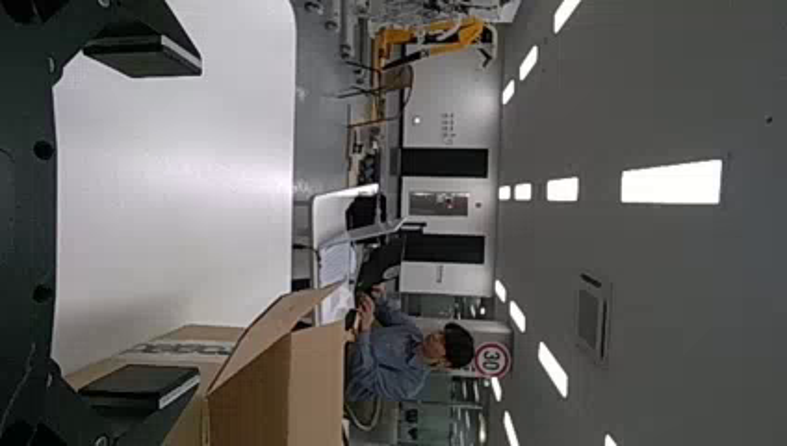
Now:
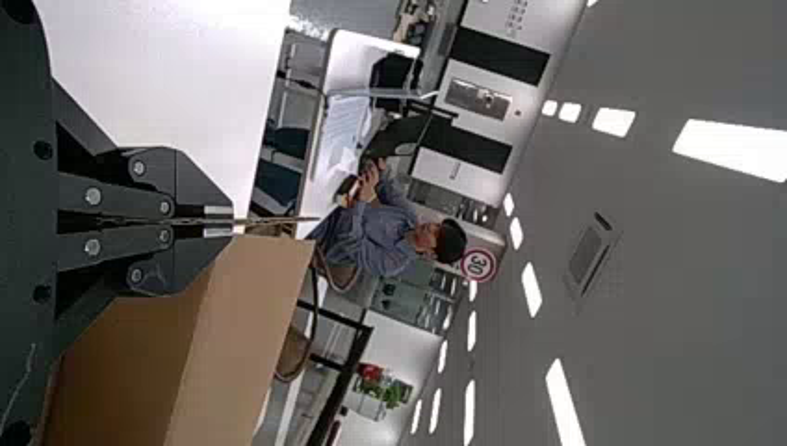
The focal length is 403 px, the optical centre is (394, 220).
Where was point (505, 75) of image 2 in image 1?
[456, 176]
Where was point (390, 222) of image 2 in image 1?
[396, 342]
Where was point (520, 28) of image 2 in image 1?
[454, 135]
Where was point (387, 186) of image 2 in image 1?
[383, 308]
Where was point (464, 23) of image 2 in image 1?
[406, 144]
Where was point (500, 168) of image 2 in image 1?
[480, 258]
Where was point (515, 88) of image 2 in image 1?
[468, 184]
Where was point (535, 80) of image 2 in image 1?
[483, 173]
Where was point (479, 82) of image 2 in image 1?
[435, 189]
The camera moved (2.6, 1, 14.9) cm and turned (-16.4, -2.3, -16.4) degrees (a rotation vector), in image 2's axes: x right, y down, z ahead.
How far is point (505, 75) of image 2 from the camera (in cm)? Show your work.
Match in image 1: (456, 176)
Lens distortion: small
Corrected for the turn = (456, 176) rotated by (16.4, 2.3, 16.4) degrees = (505, 77)
Disparity in y = 77 - 75 = 2 px, too small to triangulate
Depth by eye ≈ 775.4 cm
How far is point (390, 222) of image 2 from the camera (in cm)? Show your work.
Match in image 1: (396, 342)
Lens distortion: small
Corrected for the turn = (396, 342) rotated by (16.4, 2.3, 16.4) degrees = (395, 223)
Disparity in x = 395 - 390 = 5 px, too small to triangulate
Depth by eye ≈ 200.5 cm
